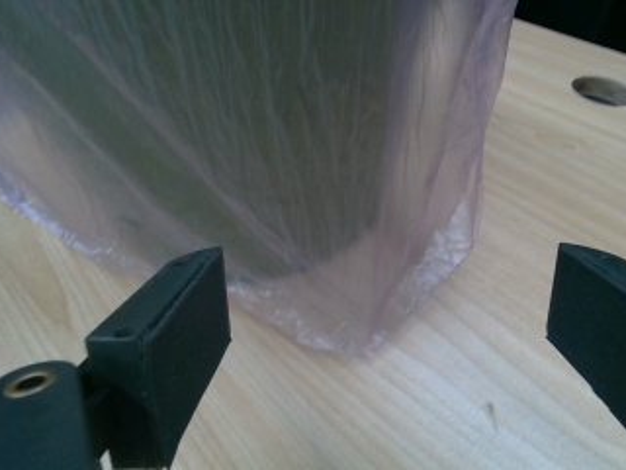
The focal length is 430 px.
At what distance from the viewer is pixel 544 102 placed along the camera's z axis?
0.32 meters

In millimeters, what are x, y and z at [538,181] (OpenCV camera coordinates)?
(142, -34, 254)

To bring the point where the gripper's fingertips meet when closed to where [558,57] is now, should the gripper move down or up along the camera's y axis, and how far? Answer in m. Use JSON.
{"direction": "up", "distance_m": 0.171}

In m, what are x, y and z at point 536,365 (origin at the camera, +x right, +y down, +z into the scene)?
(0.096, 0.056, 0.174)

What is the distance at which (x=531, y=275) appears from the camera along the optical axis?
206 mm

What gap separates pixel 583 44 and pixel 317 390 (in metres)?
0.42

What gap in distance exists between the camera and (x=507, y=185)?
0.25 m

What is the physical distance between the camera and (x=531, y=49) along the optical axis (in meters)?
0.38

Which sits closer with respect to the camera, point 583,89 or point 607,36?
point 583,89

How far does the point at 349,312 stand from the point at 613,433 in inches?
4.49

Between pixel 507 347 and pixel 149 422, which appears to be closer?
pixel 149 422

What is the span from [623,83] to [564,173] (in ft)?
0.51

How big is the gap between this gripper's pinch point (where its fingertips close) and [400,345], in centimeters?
8.4

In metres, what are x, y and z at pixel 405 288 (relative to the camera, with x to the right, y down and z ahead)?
(0.045, 0.026, 0.201)

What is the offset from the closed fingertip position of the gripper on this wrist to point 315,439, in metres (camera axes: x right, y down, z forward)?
(-0.018, 0.068, 0.048)

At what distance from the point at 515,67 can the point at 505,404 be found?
0.30 metres

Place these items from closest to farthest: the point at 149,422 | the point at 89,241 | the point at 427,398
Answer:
1. the point at 149,422
2. the point at 427,398
3. the point at 89,241

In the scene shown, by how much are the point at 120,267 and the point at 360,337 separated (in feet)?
0.41

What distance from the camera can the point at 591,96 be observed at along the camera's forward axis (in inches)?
12.69

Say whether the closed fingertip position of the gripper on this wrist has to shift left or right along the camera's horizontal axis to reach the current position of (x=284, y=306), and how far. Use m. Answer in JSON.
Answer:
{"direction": "left", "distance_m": 0.031}

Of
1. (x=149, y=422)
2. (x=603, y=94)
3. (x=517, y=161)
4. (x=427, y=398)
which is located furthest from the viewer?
(x=603, y=94)

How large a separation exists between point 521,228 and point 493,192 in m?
0.03

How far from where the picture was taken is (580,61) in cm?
36.2

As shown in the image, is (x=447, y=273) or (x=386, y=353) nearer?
(x=386, y=353)

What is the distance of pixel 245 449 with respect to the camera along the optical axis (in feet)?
0.52

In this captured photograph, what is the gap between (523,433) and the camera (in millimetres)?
156

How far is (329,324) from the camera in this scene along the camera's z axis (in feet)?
0.62
